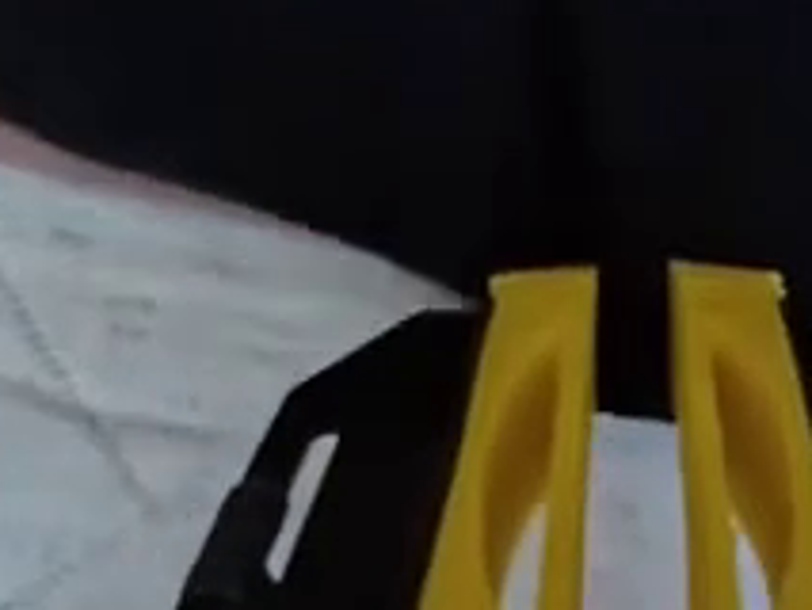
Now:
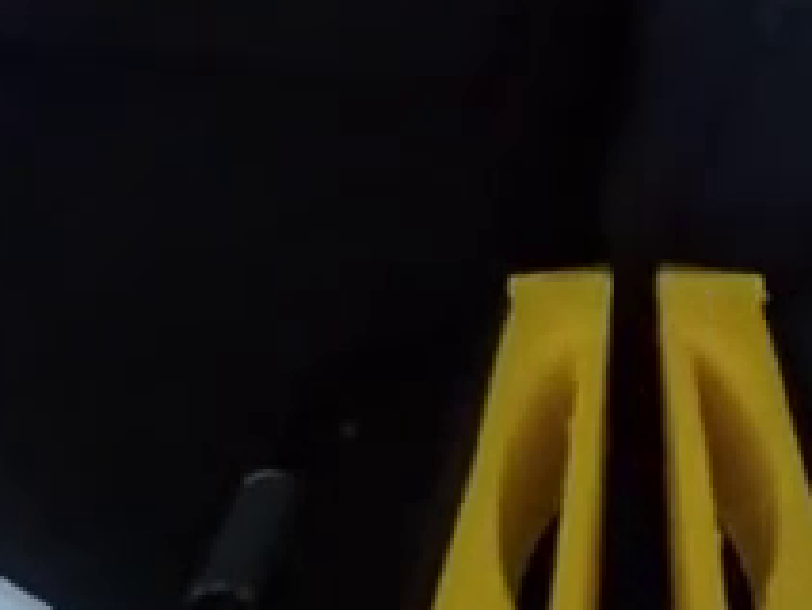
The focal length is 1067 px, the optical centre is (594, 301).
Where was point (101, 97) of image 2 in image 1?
out of view
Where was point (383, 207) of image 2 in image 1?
out of view
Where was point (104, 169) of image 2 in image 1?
out of view
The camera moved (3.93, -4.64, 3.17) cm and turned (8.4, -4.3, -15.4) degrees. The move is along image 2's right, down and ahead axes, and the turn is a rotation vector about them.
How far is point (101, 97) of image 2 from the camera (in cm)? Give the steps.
Same point in image 1: out of view, so can't triangulate
Estimated depth: about 16.0 cm
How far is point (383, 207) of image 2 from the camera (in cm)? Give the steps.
Same point in image 1: out of view, so can't triangulate
Estimated depth: about 18.0 cm
